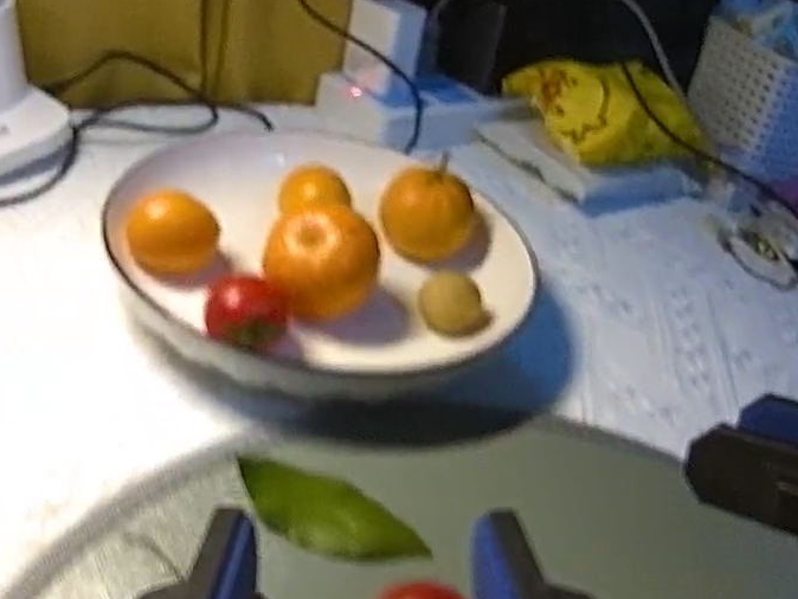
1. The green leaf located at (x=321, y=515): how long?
About 55 mm.
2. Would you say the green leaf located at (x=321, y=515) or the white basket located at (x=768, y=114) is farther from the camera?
The white basket sits farther back.
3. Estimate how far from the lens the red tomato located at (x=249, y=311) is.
I'd say 238 mm.
